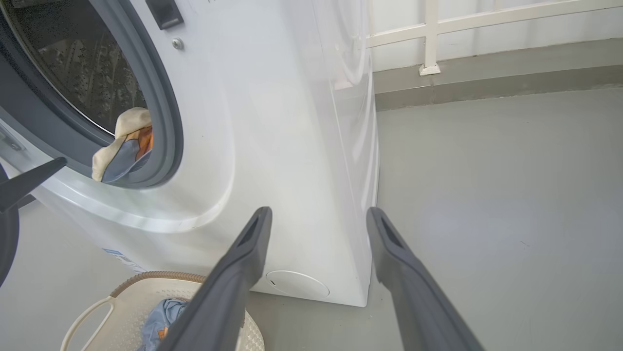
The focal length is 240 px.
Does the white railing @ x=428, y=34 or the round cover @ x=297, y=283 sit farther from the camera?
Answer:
The white railing, it's more distant.
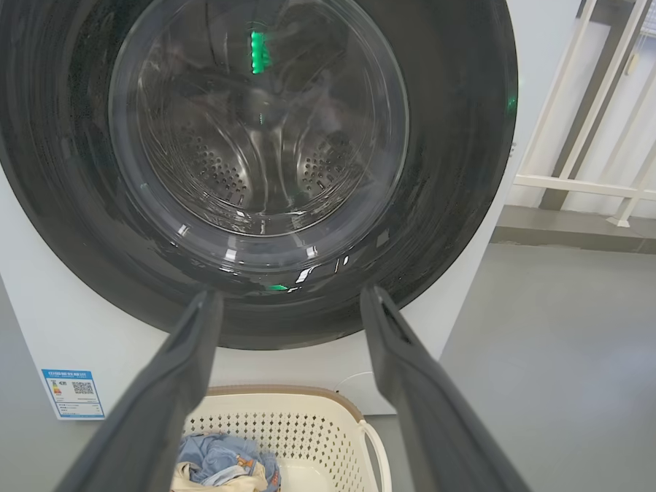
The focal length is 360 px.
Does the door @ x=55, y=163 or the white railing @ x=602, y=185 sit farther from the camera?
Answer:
The white railing, it's more distant.
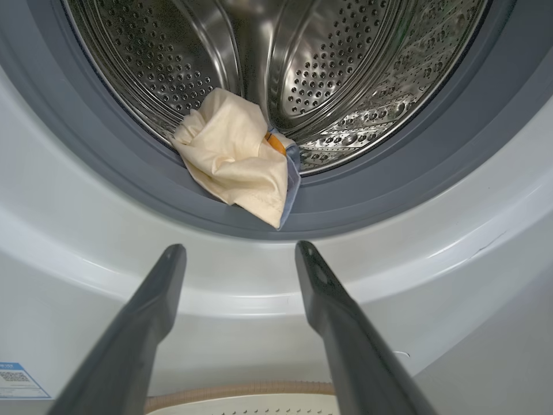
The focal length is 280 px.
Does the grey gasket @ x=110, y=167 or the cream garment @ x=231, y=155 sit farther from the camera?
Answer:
The cream garment, it's more distant.
